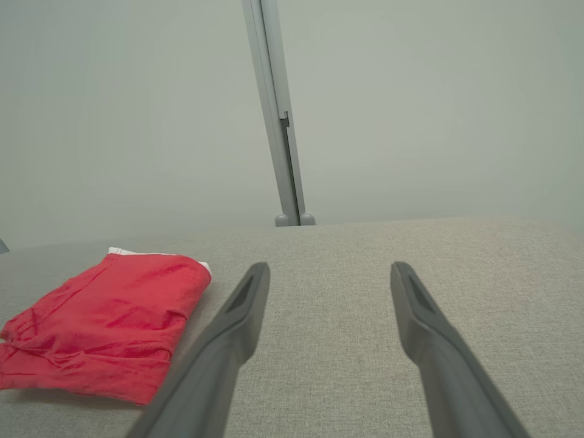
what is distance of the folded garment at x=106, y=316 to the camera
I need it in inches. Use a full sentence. From the viewpoint of this photo, the folded garment at x=106, y=316 is 11.0 in away.
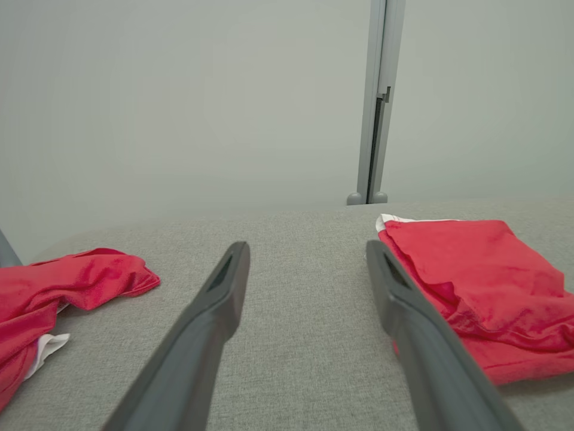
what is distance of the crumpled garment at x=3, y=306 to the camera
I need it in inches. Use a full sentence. From the viewpoint of this photo, the crumpled garment at x=3, y=306 is 9.9 in away.
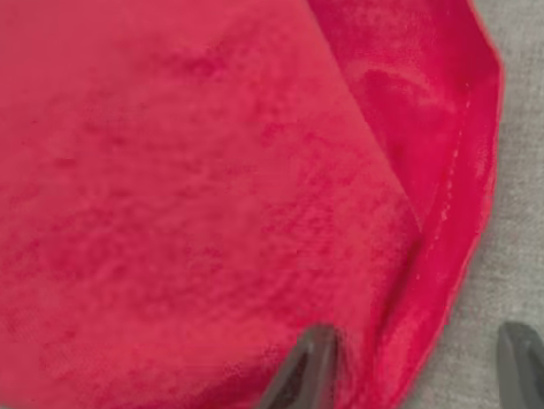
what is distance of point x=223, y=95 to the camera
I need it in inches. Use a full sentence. From the viewpoint of this photo, point x=223, y=95 is 4.3 in away.
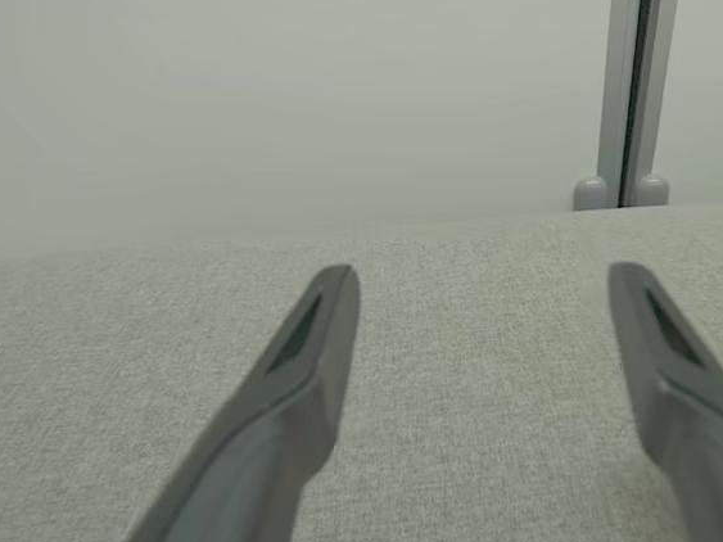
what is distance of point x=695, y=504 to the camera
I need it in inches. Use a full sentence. From the viewpoint of this photo, point x=695, y=504 is 2.6 in away.
